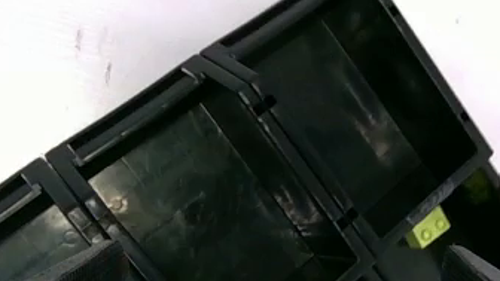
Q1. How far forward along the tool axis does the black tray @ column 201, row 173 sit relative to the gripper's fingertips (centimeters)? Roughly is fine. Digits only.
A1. 19

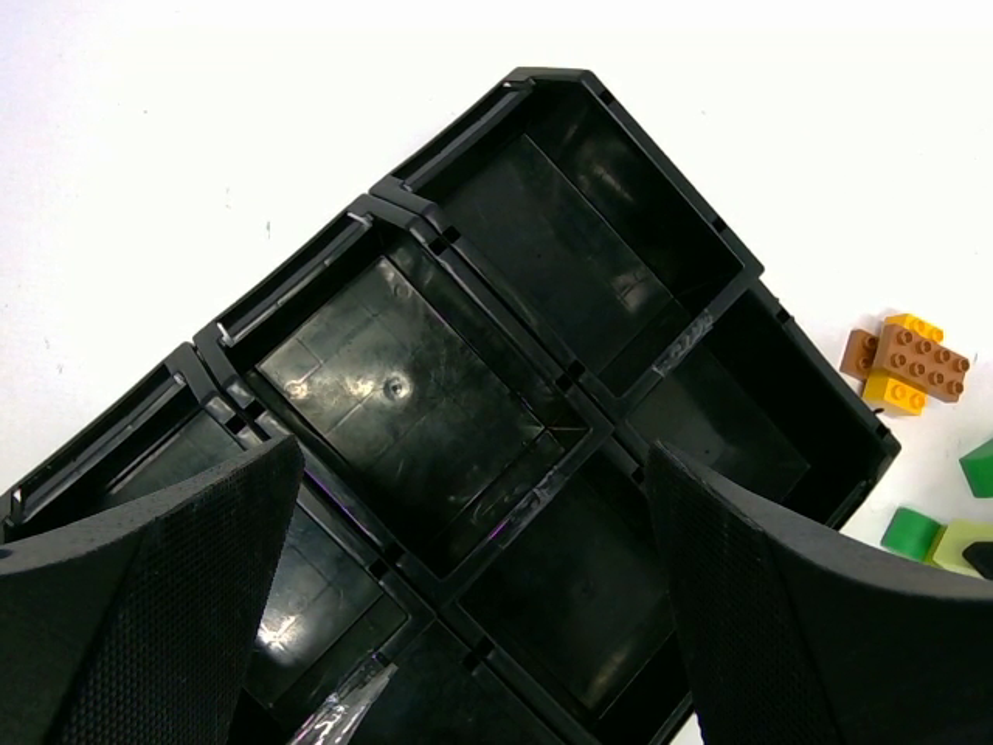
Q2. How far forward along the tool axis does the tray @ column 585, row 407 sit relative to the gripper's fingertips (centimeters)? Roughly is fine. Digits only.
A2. 10

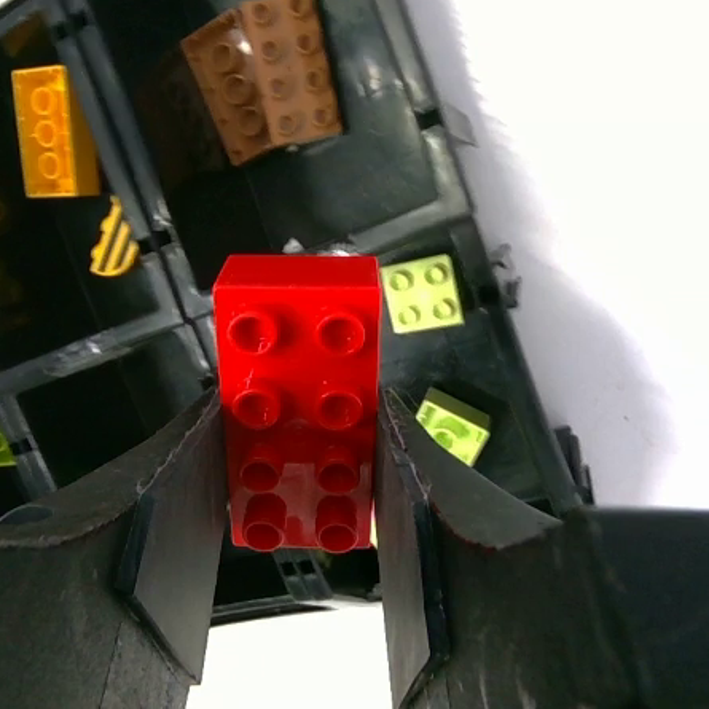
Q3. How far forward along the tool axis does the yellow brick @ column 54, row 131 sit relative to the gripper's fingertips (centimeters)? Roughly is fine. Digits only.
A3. 19

